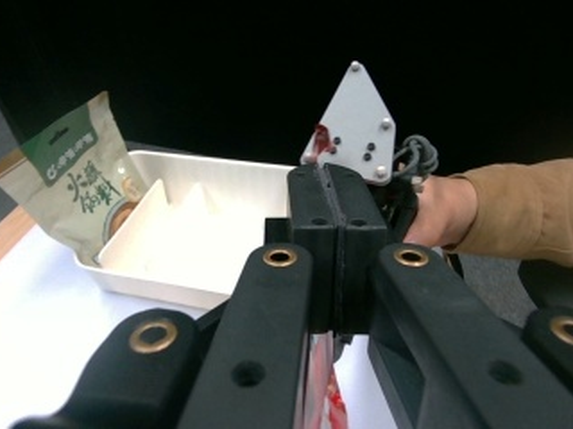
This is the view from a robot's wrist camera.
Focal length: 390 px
[request] how much behind point (364, 367) is point (564, 129)
I need it in cm. A rough figure will do. Say it as you would aloud.
[reply] Thirty-six centimetres.
